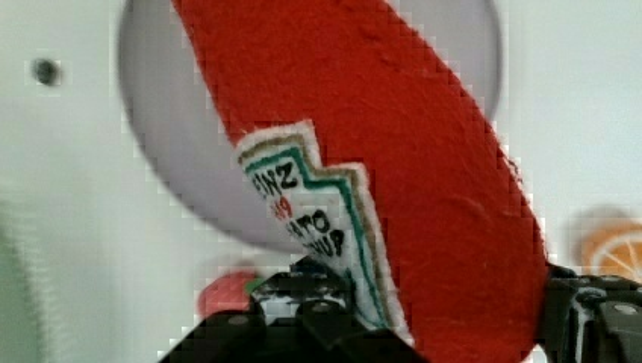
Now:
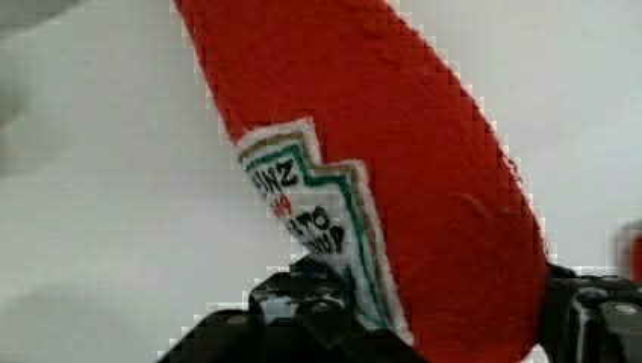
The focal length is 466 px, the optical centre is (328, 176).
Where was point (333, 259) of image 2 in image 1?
moved
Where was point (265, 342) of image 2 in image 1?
on the gripper
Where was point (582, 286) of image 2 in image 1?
on the gripper
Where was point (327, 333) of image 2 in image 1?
on the gripper
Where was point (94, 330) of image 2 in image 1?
out of view
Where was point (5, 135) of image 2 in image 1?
out of view
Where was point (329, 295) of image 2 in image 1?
on the gripper
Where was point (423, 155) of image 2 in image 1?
moved
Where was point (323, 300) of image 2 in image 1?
on the gripper
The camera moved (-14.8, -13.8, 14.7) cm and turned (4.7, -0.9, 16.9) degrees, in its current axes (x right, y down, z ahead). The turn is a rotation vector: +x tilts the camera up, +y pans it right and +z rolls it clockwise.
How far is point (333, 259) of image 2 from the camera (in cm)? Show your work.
In image 1: it moved, so can't triangulate
Estimated depth: about 13.4 cm
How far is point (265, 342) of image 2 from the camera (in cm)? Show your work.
In image 1: it moves with the camera, so can't triangulate
Estimated depth: about 10.3 cm
